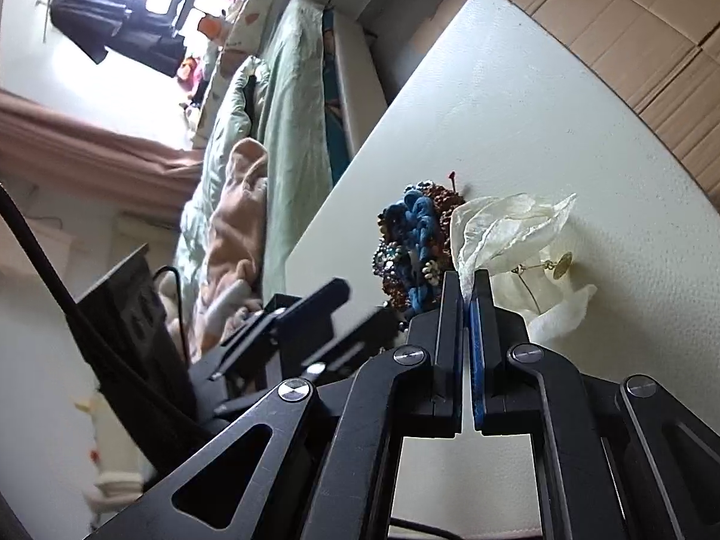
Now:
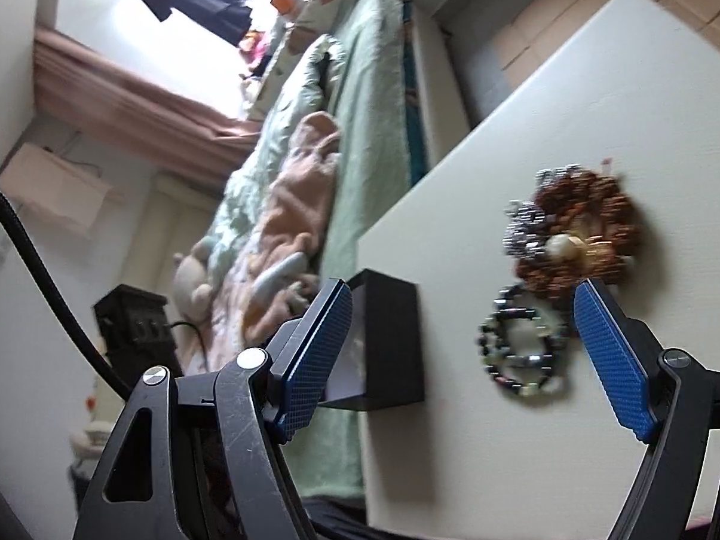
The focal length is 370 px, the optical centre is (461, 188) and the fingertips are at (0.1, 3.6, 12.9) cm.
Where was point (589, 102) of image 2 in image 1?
[444, 113]
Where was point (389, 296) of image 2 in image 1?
[301, 317]
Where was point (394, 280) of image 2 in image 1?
[304, 301]
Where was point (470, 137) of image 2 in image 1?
[357, 155]
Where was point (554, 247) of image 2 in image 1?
[403, 265]
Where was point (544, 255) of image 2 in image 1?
[397, 273]
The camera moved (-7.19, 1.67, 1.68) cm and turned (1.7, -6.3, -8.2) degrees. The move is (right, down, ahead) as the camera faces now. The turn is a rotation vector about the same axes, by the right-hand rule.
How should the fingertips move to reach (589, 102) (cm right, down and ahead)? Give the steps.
In image 1: (444, 113)
Lens distortion: too large to triangulate
Depth by eye ≈ 26.3 cm
Right of the camera ≈ 9.7 cm
Down from the camera ≈ -6.5 cm
Offset = (right, down, depth) − fingertips = (9.7, -6.5, 26.3) − (0.1, 3.6, 12.9) = (9.6, -10.1, 13.4) cm
Between the fingers? no
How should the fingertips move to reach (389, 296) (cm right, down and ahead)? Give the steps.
In image 1: (301, 317)
Lens distortion: too large to triangulate
Depth by eye ≈ 31.1 cm
Right of the camera ≈ -6.3 cm
Down from the camera ≈ 9.4 cm
Offset = (right, down, depth) − fingertips = (-6.3, 9.4, 31.1) − (0.1, 3.6, 12.9) = (-6.4, 5.8, 18.2) cm
Between the fingers? no
